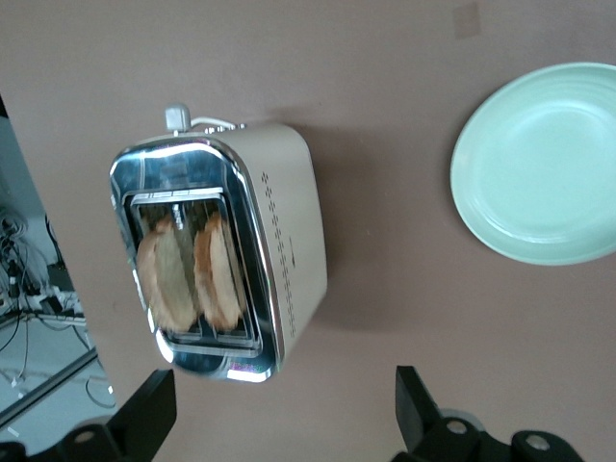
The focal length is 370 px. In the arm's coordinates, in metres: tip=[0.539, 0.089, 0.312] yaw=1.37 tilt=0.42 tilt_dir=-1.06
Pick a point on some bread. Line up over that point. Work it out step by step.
Bread: at (215, 284)
Where the gripper would land: (388, 195)
Gap right in the image ≈ -0.111 m
Gap up in the image ≈ -0.029 m
Image right, in the arm's axes = (cos(yaw), sin(yaw)) = (cos(1.37), sin(1.37)) = (0.199, 0.980)
Image up, in the arm's axes = (-sin(yaw), cos(yaw)) = (-0.980, 0.199)
Move = gap right × image right + gap up × image up = -0.111 × (0.199, 0.980) + (-0.029) × (-0.980, 0.199) = (0.006, -0.115) m
Target = tip + move = (0.539, 0.089) + (0.006, -0.115) = (0.545, -0.026) m
Length of the move = √(0.006² + (-0.115)²) = 0.115 m
Lined up already (within 0.02 m)? 0.115 ≥ 0.02, so no
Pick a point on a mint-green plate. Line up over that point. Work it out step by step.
Mint-green plate: at (533, 163)
Where the gripper would land: (388, 195)
Gap right in the image ≈ 0.151 m
Gap up in the image ≈ 0.047 m
Image right, in the arm's axes = (cos(yaw), sin(yaw)) = (cos(1.37), sin(1.37)) = (0.199, 0.980)
Image up, in the arm's axes = (-sin(yaw), cos(yaw)) = (-0.980, 0.199)
Move = gap right × image right + gap up × image up = 0.151 × (0.199, 0.980) + 0.047 × (-0.980, 0.199) = (-0.016, 0.157) m
Target = tip + move = (0.539, 0.089) + (-0.016, 0.157) = (0.523, 0.246) m
Length of the move = √((-0.016)² + 0.157²) = 0.158 m
Lined up already (within 0.02 m)? 0.158 ≥ 0.02, so no
